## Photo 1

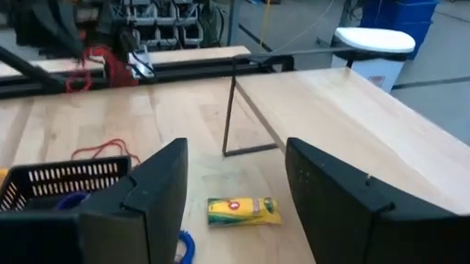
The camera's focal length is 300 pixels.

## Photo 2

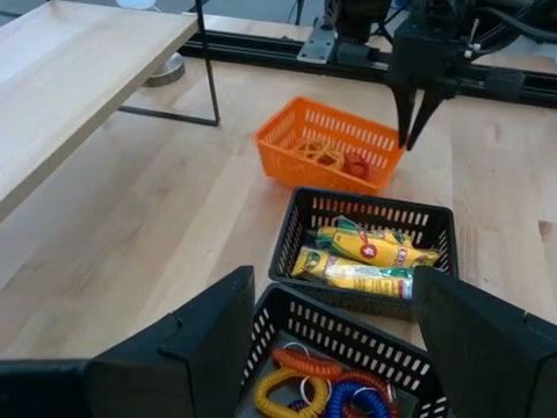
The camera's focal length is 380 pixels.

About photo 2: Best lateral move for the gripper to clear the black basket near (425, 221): left.
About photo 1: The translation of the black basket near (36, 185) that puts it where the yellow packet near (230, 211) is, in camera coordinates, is 10in to the right, 1in down and 1in back.
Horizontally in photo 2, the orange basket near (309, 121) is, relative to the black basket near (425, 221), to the left.
